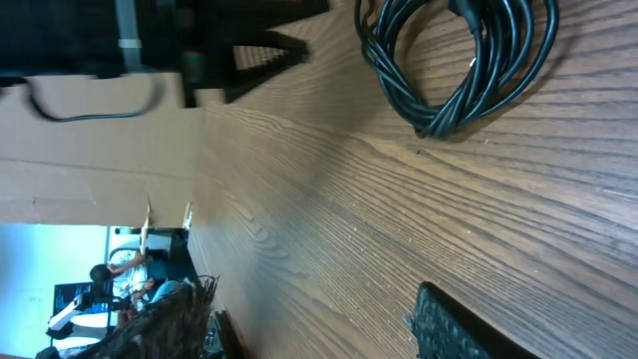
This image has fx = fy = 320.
**please estimate depth for point (328, 116)
Measure in centimetres.**
35.0

**From where this photo was taken, how far away is point (305, 178)? Measure in centimetres.**
38.1

**In terms of distance to the camera, which is greater: point (195, 50) or point (126, 134)?**
point (126, 134)

**Distance of point (448, 265) from the lens? Measure in centimetres.**
21.0

